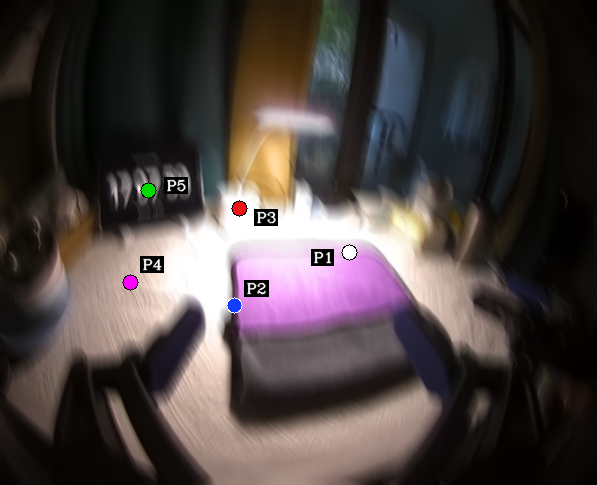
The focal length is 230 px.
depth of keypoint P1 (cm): 46.3
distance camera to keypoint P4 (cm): 29.8
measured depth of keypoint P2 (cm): 31.0
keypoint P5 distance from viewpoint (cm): 41.3
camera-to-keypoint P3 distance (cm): 48.1
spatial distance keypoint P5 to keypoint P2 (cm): 32.2
